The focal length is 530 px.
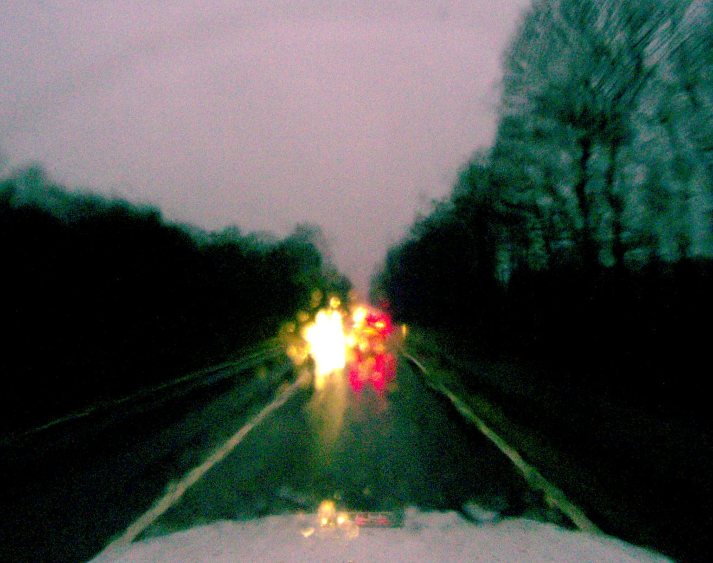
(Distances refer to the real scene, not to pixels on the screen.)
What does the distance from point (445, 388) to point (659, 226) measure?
1556cm

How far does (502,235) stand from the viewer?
2697 cm

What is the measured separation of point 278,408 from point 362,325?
16.3m

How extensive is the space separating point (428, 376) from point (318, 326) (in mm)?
32921

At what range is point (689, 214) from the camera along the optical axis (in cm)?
1952

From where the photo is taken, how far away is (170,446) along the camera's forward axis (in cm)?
638

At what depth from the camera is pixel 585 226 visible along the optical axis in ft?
74.3

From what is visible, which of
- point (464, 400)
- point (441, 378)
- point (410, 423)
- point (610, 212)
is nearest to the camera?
point (410, 423)

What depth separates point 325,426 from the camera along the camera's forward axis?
23.6ft

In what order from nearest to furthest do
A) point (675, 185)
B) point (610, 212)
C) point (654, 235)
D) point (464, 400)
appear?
point (464, 400) < point (675, 185) < point (654, 235) < point (610, 212)

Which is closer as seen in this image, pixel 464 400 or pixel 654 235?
pixel 464 400

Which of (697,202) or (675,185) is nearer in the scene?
(697,202)

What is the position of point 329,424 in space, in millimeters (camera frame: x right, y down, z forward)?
(-373, 1982, 7203)

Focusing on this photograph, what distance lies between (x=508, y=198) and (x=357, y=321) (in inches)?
354

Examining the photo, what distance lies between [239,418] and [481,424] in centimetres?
343

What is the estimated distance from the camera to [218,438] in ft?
21.3

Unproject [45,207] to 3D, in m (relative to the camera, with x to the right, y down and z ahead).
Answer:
(-17.65, -4.02, 30.32)

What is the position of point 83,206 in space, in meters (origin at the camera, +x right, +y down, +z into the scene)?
(-15.28, -4.04, 29.93)

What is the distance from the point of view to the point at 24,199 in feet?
95.0

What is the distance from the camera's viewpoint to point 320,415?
305 inches

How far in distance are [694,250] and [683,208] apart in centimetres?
158

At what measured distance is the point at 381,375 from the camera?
24.8 m

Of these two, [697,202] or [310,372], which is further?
[697,202]
